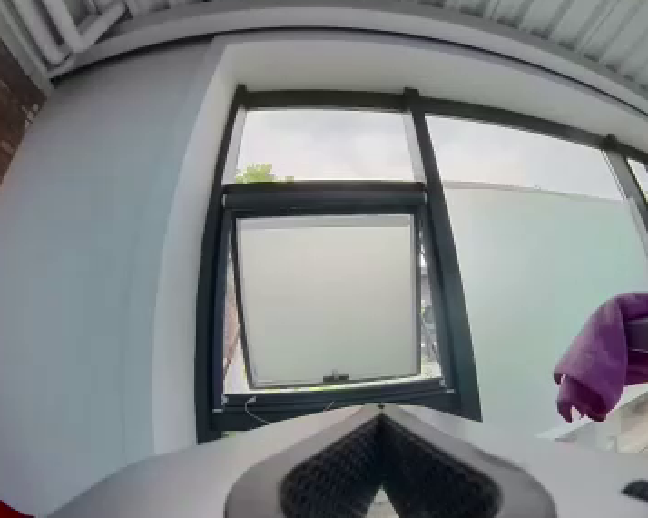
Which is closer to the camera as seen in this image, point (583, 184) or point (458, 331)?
point (458, 331)

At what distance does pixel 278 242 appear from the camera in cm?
119.6

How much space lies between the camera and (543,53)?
102.6 centimetres

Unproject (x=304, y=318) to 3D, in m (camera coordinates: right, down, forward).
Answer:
(-0.090, 0.259, 1.188)

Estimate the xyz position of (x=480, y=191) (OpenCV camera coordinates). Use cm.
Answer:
(76.0, -34.8, 120.2)

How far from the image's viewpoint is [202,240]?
1014mm

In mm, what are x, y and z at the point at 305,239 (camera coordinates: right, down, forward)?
(-79, -86, 1193)

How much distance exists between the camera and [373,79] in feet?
4.328

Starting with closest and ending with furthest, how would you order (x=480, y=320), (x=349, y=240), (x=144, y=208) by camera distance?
(x=144, y=208) → (x=480, y=320) → (x=349, y=240)

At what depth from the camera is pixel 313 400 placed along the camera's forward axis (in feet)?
2.718

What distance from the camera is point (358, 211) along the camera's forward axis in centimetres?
112.0

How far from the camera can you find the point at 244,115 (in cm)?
137.9

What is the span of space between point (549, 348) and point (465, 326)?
1.715 feet

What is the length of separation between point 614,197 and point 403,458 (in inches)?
91.04

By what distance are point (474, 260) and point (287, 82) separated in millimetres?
1313

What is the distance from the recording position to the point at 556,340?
935 millimetres

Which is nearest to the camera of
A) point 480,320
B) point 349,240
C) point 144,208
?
point 144,208

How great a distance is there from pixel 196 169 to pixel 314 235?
20.74 inches

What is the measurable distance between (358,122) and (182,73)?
87.8cm

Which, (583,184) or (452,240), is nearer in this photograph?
(452,240)

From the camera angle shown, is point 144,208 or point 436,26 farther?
point 436,26

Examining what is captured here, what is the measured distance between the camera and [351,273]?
1187 mm

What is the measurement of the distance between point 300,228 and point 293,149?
43.0cm
